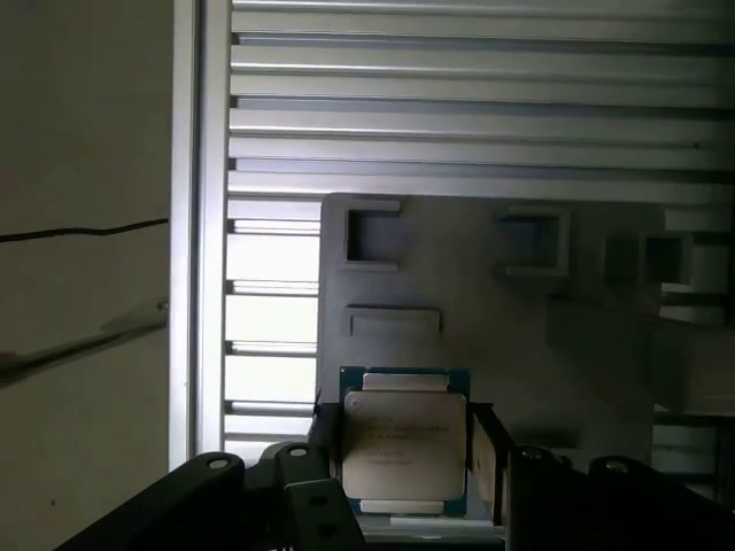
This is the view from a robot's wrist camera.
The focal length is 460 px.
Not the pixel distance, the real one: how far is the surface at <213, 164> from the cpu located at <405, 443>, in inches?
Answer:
8.7 in
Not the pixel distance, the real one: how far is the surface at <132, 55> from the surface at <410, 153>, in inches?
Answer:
44.2 in
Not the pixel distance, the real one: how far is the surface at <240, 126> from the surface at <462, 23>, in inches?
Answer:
6.1 in
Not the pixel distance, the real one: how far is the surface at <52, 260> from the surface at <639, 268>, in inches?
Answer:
50.7 in
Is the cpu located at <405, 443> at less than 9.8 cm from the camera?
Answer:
no
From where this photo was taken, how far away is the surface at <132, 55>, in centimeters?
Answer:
110.5 cm
